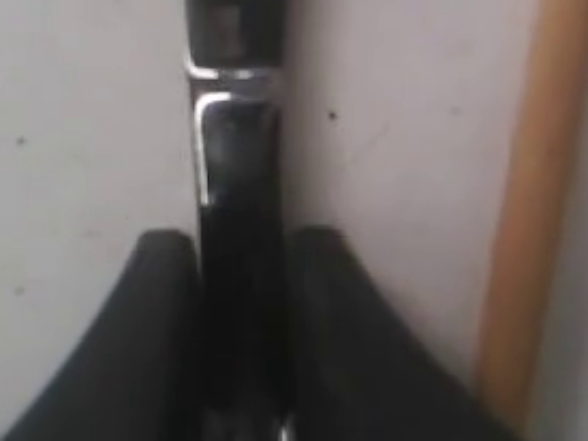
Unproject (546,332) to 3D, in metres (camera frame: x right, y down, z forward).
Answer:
(0.029, 0.013, 0.129)

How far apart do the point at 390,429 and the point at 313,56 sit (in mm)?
50

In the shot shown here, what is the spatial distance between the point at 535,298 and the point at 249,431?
0.036 metres

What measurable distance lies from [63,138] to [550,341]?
6.3 cm

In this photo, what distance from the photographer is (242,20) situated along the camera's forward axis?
12.4cm

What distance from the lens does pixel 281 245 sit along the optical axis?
0.421 ft

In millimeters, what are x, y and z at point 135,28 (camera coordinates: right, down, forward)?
(-19, -23, 125)

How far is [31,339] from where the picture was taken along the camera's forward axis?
13.2 cm

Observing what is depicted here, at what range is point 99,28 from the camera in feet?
0.408

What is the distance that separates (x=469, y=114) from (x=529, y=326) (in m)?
0.025

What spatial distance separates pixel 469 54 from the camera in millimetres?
122

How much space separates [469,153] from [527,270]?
15 mm

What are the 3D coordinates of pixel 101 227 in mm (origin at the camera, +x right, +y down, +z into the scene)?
(-24, 1, 129)

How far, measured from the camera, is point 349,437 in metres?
0.089

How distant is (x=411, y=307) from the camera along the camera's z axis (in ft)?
0.420

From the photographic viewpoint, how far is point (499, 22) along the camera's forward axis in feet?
0.396

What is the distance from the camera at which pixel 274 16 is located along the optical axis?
12.4 cm
